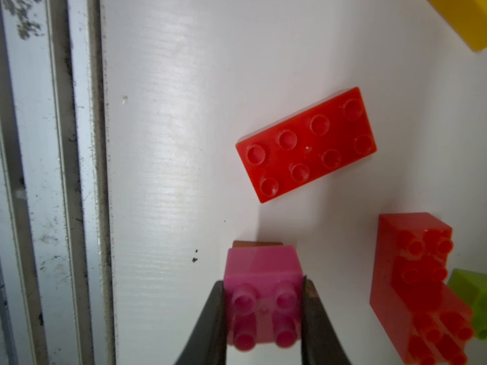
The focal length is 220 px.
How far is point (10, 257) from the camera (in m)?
0.130
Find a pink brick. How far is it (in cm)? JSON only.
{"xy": [261, 267], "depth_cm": 9.2}
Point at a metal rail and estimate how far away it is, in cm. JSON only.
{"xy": [42, 148], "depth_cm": 11.7}
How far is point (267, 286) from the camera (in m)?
0.087
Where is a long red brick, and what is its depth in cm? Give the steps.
Location: (306, 143)
Edges: (247, 172), (367, 118)
Apparent size = √((367 − 247)² + (172 − 118)²) = 132 px
True size ≈ 6.4 cm
Depth = focal length × true size / apparent size = 220 × 6.4 / 132 = 10.7 cm
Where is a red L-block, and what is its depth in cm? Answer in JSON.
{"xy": [414, 285], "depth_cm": 12.5}
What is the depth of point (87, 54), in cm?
10.8
